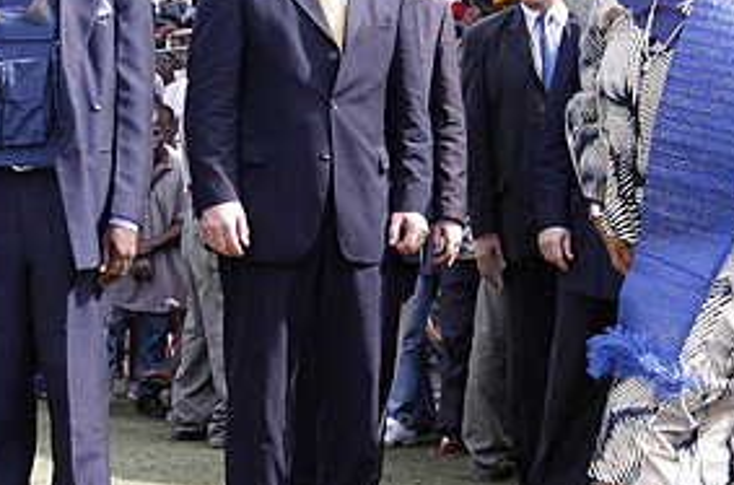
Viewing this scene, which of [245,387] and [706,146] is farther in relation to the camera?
[245,387]

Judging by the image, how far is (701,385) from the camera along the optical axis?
13.8ft

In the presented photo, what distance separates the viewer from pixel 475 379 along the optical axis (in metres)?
8.17

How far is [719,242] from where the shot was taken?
4221 mm

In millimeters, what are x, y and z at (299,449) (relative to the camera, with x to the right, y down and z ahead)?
(-243, 748, 6242)

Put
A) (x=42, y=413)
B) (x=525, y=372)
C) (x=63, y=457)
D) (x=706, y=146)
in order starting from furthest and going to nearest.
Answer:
(x=42, y=413), (x=525, y=372), (x=63, y=457), (x=706, y=146)

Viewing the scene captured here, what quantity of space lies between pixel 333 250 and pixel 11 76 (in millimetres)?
1136

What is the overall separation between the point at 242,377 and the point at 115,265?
1.83 ft

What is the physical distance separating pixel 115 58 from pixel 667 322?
202 cm

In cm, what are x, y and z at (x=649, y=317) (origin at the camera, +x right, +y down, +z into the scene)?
(68, 18, 424)

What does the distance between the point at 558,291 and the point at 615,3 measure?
1.86 m

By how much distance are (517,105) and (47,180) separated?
2173 millimetres

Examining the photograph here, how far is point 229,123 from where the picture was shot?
5.44m

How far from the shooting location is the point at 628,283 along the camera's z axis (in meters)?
4.32

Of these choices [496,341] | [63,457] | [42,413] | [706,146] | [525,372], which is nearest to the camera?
[706,146]

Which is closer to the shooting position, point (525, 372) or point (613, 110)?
point (613, 110)

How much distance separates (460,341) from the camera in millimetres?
9032

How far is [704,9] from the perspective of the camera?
168 inches

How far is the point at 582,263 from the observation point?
5939 mm

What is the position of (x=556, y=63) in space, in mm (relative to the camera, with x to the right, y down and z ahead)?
(673, -637, 6234)

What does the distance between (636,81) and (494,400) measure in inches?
150

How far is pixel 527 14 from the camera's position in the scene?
676 centimetres
